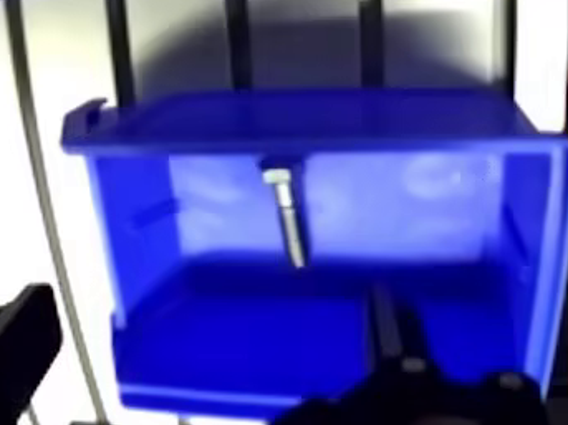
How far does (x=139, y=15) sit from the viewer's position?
24.0 cm

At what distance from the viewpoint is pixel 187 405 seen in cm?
22.1

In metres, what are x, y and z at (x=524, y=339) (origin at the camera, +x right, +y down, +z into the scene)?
(0.080, 0.043, 0.199)

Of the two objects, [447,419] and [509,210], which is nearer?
[447,419]

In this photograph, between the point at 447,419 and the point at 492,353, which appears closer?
the point at 447,419

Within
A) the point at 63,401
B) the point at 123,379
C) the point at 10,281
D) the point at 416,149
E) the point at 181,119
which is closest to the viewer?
the point at 416,149

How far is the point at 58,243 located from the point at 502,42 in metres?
0.220

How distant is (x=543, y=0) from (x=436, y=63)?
1.90 inches

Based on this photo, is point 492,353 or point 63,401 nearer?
point 492,353

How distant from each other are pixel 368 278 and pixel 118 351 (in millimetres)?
108

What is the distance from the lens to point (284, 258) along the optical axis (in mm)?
270

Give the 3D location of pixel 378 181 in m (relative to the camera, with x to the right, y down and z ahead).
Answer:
(0.037, -0.012, 0.250)

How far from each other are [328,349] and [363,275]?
42mm

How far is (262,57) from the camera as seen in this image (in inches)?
9.42

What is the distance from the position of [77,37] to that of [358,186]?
132 mm

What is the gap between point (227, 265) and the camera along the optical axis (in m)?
0.275

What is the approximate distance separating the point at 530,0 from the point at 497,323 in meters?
0.124

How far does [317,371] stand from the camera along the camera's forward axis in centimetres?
22.7

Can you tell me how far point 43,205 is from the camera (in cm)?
28.7

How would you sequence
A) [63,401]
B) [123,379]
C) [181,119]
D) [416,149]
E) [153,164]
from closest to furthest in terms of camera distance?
1. [416,149]
2. [181,119]
3. [123,379]
4. [153,164]
5. [63,401]

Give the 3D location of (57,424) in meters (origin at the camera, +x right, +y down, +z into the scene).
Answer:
(-0.135, 0.123, 0.342)

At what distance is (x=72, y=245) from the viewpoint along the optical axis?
0.288m

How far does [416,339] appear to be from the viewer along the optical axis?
139mm
